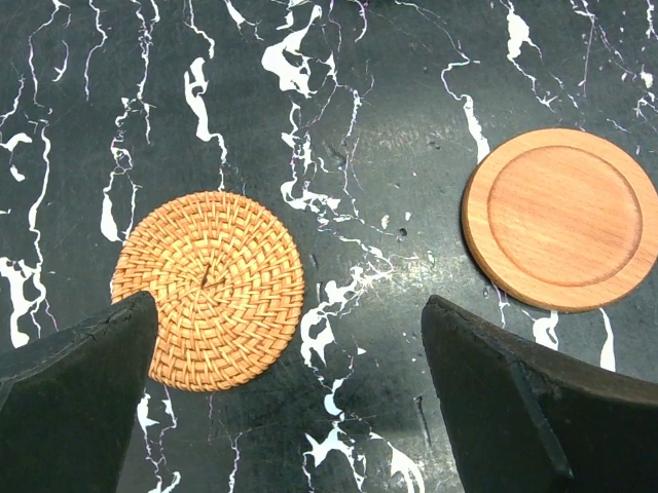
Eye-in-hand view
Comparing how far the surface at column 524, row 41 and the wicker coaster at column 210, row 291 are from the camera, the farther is the surface at column 524, row 41.
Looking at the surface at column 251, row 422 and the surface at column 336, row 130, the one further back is the surface at column 336, row 130.
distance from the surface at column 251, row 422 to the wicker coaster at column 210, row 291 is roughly 65 millimetres
